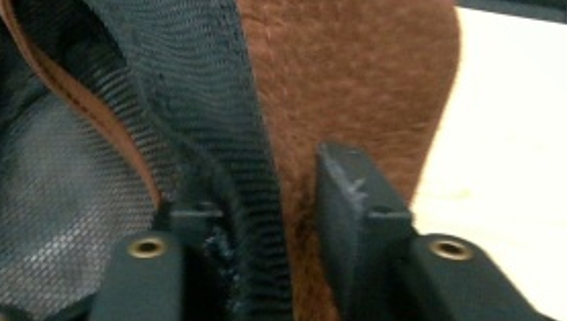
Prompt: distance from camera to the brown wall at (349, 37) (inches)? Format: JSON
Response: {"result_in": 5.1}

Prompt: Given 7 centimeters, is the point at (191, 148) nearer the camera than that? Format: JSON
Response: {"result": false}

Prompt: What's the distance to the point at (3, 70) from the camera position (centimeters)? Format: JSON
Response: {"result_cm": 18.2}

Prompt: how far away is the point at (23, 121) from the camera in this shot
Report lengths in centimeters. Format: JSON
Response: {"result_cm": 19.3}

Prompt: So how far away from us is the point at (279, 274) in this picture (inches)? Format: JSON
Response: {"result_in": 3.4}

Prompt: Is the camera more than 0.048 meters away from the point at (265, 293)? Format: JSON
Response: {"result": true}

